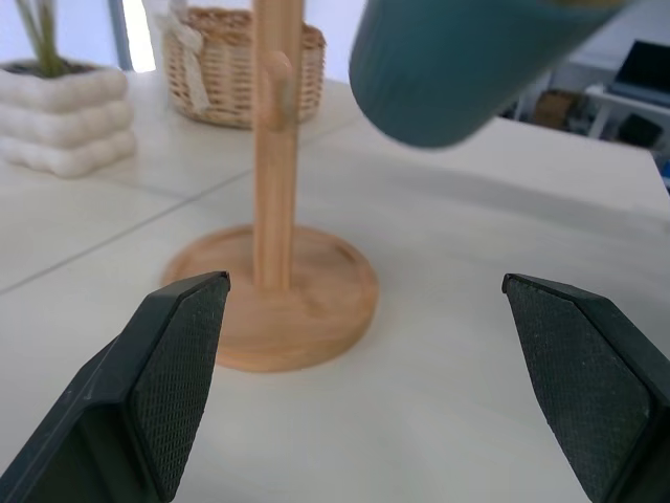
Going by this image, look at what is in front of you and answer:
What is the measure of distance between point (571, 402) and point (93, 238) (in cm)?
30.0

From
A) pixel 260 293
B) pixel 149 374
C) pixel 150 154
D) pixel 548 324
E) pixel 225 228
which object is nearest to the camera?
pixel 149 374

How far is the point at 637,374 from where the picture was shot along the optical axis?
0.199 ft

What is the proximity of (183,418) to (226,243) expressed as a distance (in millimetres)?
204

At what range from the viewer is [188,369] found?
0.076 meters

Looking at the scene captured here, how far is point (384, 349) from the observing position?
0.728ft

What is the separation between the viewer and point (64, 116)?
1.066ft

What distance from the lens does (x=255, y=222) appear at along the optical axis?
21.5 cm

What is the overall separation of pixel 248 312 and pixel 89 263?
0.393 ft

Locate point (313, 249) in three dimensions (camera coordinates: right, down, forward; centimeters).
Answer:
(-1.4, -0.2, 27.6)

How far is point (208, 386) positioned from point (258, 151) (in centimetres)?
13.0

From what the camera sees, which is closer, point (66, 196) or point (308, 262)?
point (308, 262)

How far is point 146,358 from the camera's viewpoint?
0.062 m

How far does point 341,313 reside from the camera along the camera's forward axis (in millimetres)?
228

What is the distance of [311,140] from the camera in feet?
1.574

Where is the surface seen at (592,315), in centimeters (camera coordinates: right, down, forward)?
(4.6, 1.1, 7.3)

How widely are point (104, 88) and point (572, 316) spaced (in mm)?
389

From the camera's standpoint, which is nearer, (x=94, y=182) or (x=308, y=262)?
(x=308, y=262)

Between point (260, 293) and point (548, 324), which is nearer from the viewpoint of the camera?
point (548, 324)

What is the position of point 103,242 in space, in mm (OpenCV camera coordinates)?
(-159, -7, 281)

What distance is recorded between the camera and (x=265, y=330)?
21.2 centimetres

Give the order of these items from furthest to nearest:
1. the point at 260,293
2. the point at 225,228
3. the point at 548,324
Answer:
the point at 225,228 → the point at 260,293 → the point at 548,324

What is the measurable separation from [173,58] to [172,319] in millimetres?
463
